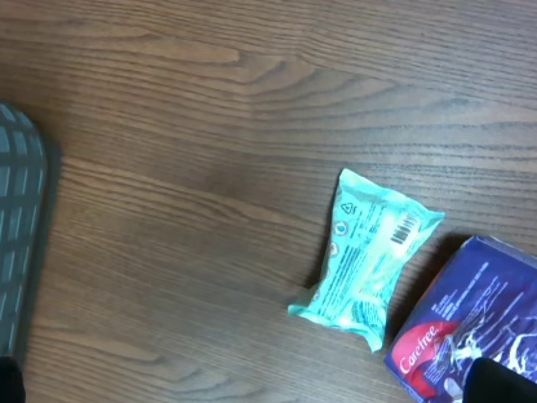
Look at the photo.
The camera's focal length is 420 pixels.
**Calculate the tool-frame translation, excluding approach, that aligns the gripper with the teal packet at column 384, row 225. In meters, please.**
0.116 m right and 0.065 m down.

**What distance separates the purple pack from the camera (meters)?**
0.258 m.

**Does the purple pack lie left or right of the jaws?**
Right.

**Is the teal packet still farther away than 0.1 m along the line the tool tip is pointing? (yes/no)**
Yes.

